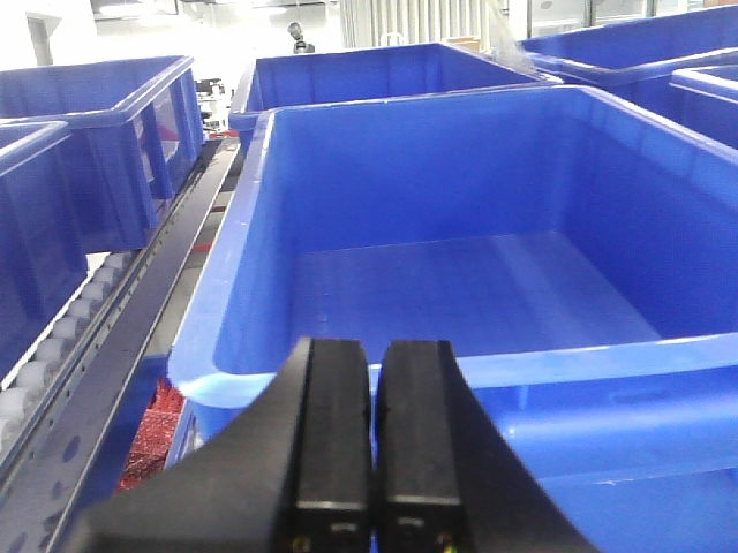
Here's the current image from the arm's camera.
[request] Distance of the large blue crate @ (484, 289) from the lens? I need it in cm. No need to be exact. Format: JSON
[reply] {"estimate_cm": 53}
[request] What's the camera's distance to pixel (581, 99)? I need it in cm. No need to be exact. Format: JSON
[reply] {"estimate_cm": 55}
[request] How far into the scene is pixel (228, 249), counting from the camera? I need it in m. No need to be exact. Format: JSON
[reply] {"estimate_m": 0.29}
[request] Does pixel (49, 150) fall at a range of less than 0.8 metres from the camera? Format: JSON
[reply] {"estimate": true}
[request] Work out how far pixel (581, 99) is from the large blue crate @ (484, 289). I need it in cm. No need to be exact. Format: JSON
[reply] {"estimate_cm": 20}
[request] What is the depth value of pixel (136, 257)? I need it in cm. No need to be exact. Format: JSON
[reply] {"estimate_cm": 68}
